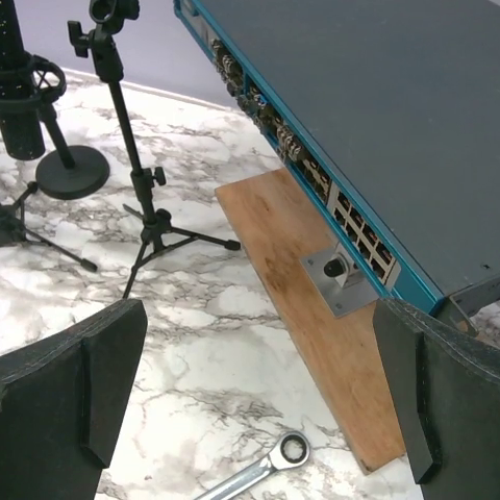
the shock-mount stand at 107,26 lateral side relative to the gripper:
left
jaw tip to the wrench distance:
348 millimeters
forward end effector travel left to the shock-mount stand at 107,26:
270 millimeters
